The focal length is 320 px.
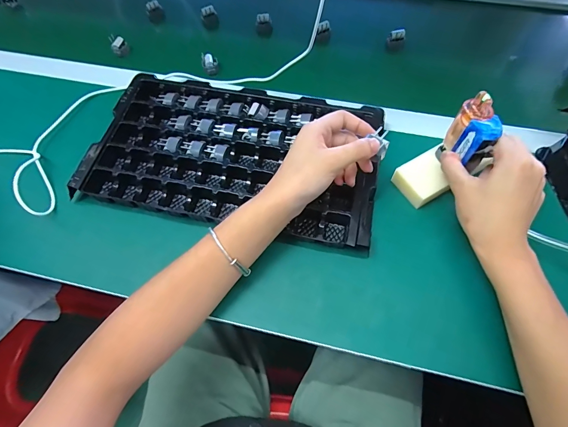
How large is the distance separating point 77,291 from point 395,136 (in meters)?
0.722

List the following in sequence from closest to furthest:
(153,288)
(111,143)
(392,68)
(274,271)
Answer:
(153,288), (274,271), (111,143), (392,68)

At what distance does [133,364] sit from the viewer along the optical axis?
0.289m

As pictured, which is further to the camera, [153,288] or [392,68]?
[392,68]

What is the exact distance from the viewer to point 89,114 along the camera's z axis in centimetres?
48.1

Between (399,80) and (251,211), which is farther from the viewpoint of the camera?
(399,80)

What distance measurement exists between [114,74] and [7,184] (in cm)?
34.0

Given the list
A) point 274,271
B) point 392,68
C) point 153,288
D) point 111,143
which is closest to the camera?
point 153,288

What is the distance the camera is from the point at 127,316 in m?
0.295

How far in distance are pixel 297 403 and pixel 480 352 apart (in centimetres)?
28.0

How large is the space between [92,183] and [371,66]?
50.6 centimetres

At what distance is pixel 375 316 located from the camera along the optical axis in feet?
1.130

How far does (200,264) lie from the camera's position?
1.014 feet

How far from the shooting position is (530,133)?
0.442 m

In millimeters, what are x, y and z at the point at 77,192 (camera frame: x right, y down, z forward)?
(-262, -26, 409)

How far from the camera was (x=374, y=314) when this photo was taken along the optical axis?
34.5 centimetres

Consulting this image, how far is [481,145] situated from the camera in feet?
1.061

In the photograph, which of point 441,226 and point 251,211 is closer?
point 251,211

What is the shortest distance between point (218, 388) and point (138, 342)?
0.224 metres

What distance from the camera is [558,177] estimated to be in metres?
0.400

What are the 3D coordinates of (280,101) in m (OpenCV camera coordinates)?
(-0.005, -0.153, 0.441)

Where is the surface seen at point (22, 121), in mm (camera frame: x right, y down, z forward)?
(-437, -154, 541)

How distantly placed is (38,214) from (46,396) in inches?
8.45
